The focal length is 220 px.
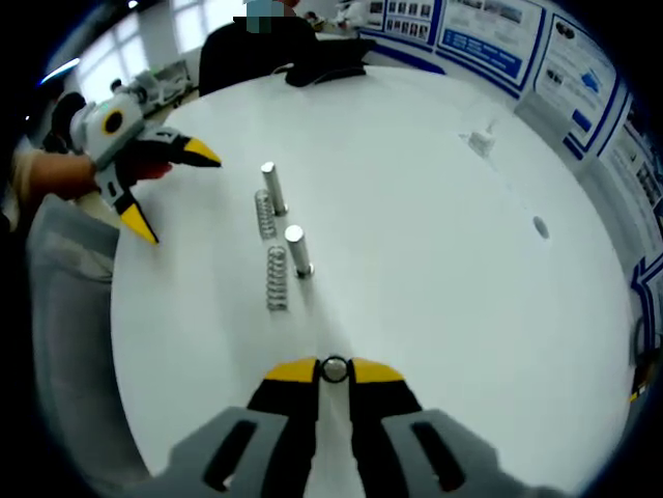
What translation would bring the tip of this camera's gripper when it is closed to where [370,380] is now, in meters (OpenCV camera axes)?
(0.011, -0.011, -0.046)

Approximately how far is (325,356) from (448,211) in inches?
7.69

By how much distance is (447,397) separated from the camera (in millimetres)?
132

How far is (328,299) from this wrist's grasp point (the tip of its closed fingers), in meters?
0.054

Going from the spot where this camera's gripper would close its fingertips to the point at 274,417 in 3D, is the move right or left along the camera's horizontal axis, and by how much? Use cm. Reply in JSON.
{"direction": "left", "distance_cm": 2.2}

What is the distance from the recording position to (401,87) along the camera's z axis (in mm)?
412

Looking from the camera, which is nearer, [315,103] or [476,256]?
[476,256]

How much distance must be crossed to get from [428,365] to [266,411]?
0.137 meters

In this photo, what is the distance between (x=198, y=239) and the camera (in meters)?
0.195

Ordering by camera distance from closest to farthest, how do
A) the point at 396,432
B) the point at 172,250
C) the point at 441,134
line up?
the point at 396,432 → the point at 172,250 → the point at 441,134

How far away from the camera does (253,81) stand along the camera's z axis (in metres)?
0.438

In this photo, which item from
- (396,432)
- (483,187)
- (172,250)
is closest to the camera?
(396,432)

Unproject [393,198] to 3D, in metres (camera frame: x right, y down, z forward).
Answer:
(0.062, -0.062, 0.222)

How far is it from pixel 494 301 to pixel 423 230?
4.11 inches

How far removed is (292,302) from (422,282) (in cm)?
11.1

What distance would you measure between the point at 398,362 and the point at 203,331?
6.36 inches

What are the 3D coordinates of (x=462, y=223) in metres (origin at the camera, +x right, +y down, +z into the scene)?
(0.142, -0.037, 0.211)

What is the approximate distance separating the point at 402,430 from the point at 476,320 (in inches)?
6.29

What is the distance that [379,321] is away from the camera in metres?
0.164

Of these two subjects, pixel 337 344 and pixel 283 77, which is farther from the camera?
pixel 283 77

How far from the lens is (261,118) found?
0.308 metres

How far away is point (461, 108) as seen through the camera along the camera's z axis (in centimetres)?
38.9

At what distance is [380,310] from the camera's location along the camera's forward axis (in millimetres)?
167

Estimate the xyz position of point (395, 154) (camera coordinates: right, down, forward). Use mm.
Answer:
(80, -137, 260)

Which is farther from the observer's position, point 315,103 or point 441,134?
point 315,103

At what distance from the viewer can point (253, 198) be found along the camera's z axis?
8.61 inches

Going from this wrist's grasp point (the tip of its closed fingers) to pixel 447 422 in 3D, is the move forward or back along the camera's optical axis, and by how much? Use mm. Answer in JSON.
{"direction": "back", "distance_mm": 81}
